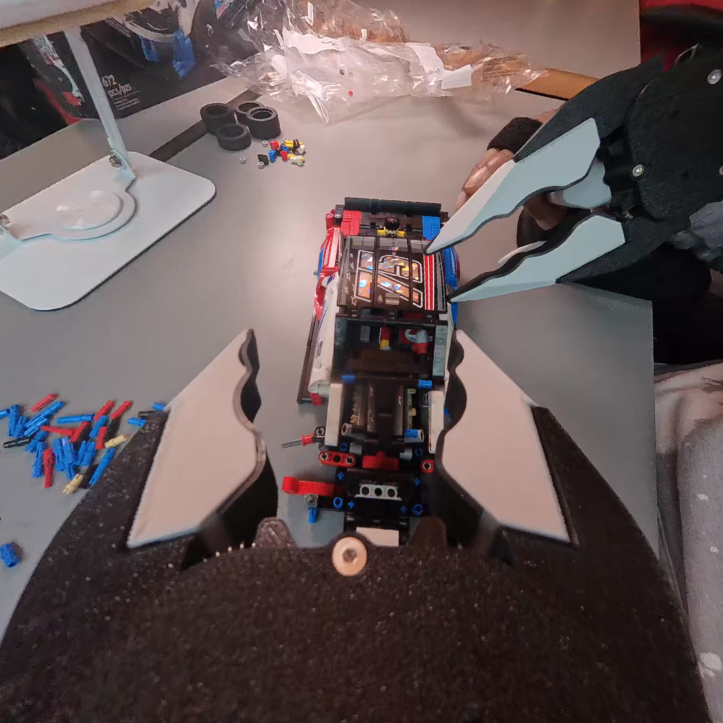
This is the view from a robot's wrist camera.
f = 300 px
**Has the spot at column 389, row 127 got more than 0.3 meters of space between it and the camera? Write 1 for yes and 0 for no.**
1

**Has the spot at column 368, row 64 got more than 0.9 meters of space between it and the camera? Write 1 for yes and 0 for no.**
0

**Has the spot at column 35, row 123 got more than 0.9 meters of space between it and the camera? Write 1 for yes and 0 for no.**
1

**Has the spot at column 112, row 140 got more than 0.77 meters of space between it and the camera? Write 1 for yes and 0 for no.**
0

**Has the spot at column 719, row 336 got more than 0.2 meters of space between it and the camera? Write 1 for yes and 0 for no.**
1

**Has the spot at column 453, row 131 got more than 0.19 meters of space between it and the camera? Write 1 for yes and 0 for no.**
1

